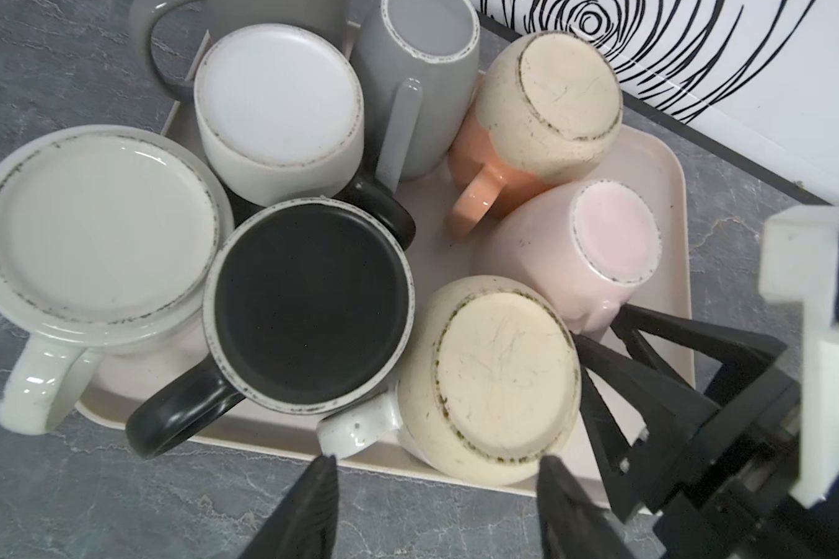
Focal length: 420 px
Q: Hit the beige tray @ x=642, y=163 from its left side, as seen in the image: would it move toward the picture's middle?
A: no
Q: Reading this image like a line of Arabic text, which would you reach first, the cream-and-orange mug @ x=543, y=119 or the handle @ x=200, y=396?
A: the cream-and-orange mug
Q: In the camera image, the cream-and-orange mug is absent from which side of the handle: left or right?
A: left
Q: Sorting objects by depth in ascending order, with depth measured from the camera, which comes last, the cream-and-orange mug or the handle?
A: the cream-and-orange mug
Q: If an ultrasonic sensor beside the lens pinged both, which echo would return last: the cream-and-orange mug or the handle?
A: the cream-and-orange mug
Q: If the photo is cropped starting at the upper edge, would the handle be removed before the cream-and-orange mug?
A: no
